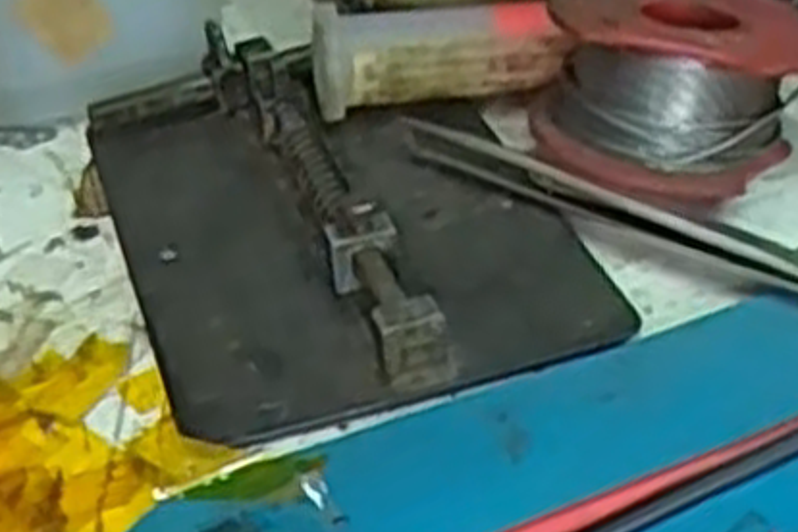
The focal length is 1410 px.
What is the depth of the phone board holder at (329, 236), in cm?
26.8
